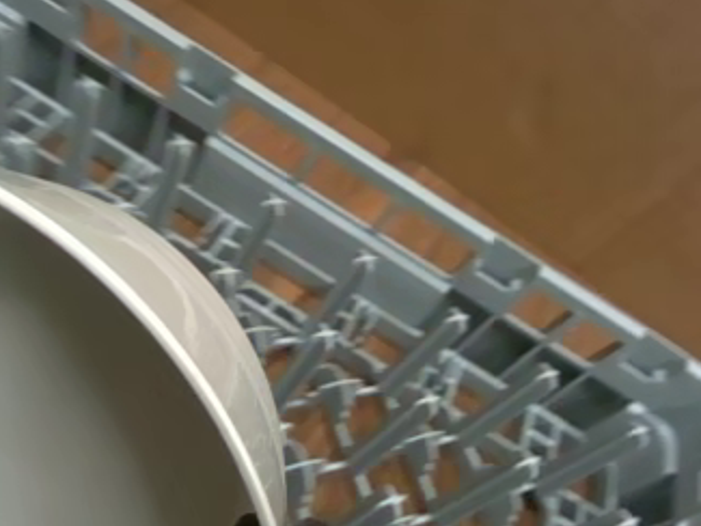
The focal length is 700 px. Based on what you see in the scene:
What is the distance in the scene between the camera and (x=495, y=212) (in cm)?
55.6

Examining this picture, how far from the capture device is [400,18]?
0.495 m

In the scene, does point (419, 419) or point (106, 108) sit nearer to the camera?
point (419, 419)

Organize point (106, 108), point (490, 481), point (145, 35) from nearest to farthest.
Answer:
point (490, 481), point (145, 35), point (106, 108)

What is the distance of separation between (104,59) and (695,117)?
0.358m

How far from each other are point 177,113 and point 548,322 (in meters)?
0.236

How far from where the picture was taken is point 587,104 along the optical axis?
1.577ft

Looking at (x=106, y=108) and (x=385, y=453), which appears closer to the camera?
(x=385, y=453)

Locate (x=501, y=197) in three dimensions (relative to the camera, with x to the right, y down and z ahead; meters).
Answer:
(0.112, -0.049, 0.546)

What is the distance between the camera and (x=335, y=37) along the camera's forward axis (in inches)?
20.55

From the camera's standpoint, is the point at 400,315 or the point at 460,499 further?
the point at 400,315

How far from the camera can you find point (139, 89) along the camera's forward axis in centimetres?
37.7

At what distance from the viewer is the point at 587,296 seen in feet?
1.249

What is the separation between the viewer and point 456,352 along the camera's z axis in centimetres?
42.0

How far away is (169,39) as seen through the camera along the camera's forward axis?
0.356m

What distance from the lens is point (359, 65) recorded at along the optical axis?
1.729ft

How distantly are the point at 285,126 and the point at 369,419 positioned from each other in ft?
0.537

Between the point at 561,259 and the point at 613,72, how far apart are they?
15.1 cm

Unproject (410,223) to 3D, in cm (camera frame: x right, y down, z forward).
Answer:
(3.3, -2.2, 40.7)

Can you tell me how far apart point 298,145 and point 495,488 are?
202mm

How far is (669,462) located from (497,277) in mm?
140

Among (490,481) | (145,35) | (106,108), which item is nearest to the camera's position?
(490,481)

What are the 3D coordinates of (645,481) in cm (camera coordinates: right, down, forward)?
(16.6, 12.4, 40.6)
